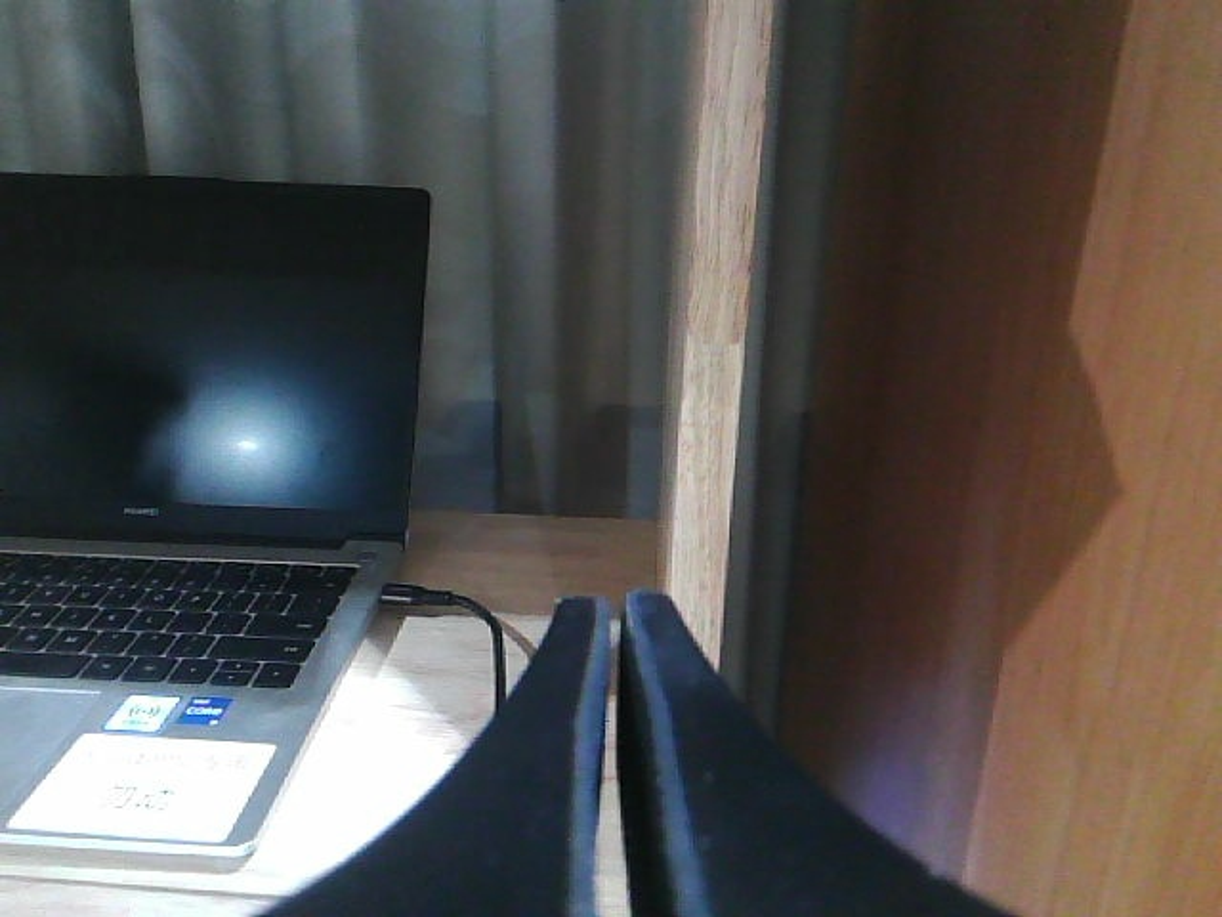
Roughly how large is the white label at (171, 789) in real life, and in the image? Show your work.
True size ≈ 7.8 cm
Endpoints: (43, 781), (251, 794)
Size in pixels = √((251 − 43)² + (794 − 781)²) = 208 px
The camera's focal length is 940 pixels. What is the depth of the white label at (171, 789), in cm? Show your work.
Depth = focal length × true size ÷ size in pixels = 940 × 7.8 ÷ 208 = 35.2 cm
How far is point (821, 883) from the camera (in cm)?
6.2
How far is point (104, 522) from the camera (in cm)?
54.5
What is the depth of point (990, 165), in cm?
45.5
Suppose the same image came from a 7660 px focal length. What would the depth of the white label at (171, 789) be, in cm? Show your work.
Depth = focal length × true size ÷ size in pixels = 7660 × 7.8 ÷ 208 = 287.2 cm
